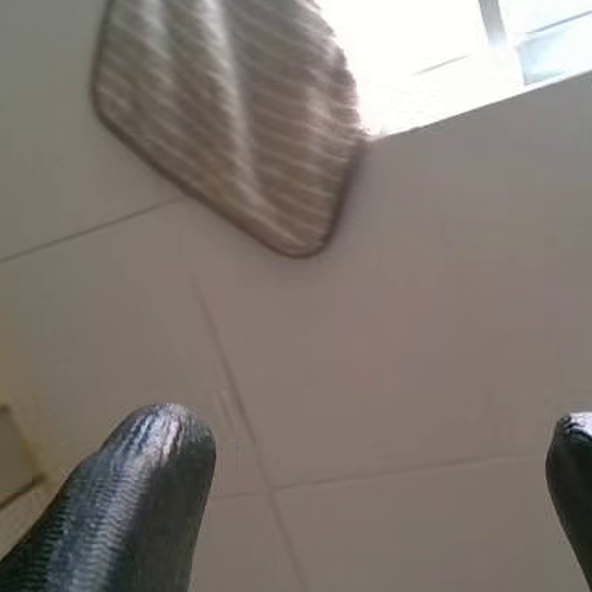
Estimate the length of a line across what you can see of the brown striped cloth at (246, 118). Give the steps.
Actual size ≈ 17.5 cm
Edges: (101, 118), (359, 118)
Apparent size = 359 − 101 = 258 px
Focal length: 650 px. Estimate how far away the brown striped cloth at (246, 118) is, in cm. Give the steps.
Distance from the camera = focal length × actual size ÷ apparent size = 650 × 17.5 ÷ 258 = 44.1 cm
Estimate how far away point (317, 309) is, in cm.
46.3
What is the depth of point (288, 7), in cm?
42.7
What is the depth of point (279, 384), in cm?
49.6
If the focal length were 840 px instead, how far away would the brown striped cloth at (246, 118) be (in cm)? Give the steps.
Distance from the camera = focal length × actual size ÷ apparent size = 840 × 17.5 ÷ 258 = 57.0 cm
